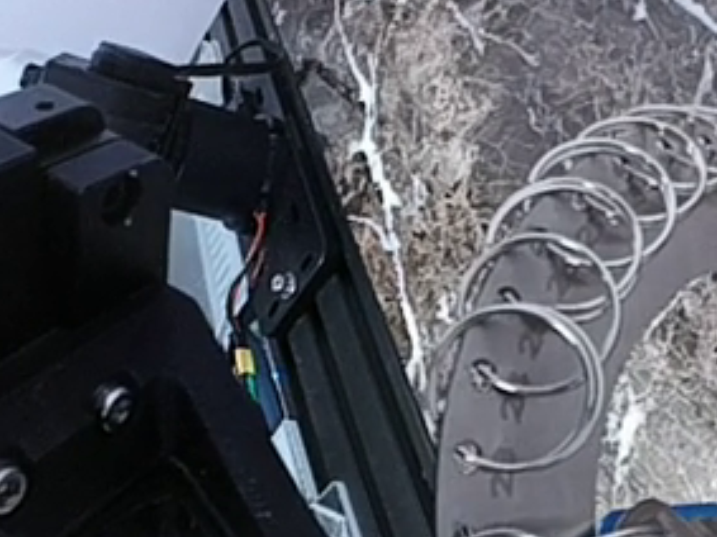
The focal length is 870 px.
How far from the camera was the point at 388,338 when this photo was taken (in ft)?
1.249

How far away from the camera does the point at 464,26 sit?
1.265ft

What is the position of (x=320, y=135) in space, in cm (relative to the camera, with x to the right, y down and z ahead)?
(-2.1, -7.3, 47.4)

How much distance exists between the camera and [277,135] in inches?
18.90

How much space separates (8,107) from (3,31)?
0.575 metres

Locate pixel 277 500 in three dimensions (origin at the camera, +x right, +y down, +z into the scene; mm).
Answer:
(-12, 32, 119)

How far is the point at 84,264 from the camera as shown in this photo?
0.123 m

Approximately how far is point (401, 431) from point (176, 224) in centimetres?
31.1

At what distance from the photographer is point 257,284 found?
18.82 inches

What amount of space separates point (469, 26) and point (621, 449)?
0.686 ft

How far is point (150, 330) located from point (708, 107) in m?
0.207

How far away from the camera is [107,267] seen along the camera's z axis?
0.416ft

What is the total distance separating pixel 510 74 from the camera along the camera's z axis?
1.153ft

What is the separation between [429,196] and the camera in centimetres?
37.9

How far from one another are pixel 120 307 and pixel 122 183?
0.020 m

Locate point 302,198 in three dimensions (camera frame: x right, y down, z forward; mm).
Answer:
(-29, -36, 451)

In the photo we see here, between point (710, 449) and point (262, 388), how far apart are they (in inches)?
10.78

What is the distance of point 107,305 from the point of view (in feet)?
0.427
